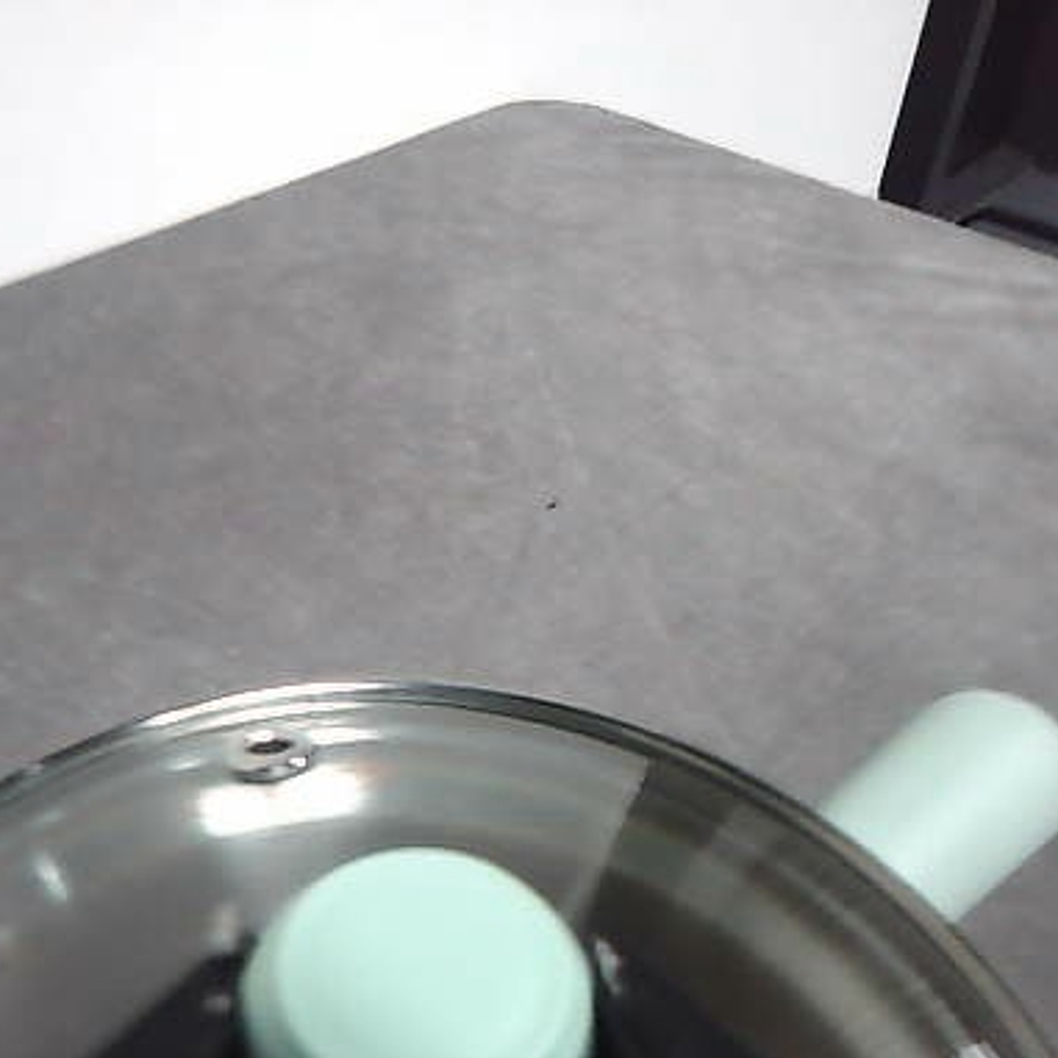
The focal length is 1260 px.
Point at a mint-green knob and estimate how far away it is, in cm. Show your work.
Pixel: (415, 987)
Edge pixels: (245, 1021), (590, 1021)
Size in pixels = 590 - 245 = 345 px
True size ≈ 2.8 cm
Distance from the camera = focal length · true size / size in pixels = 1260 · 2.8 / 345 = 10.2 cm
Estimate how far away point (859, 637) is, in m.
0.44
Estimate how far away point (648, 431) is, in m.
0.53
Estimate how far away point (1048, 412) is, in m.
0.56
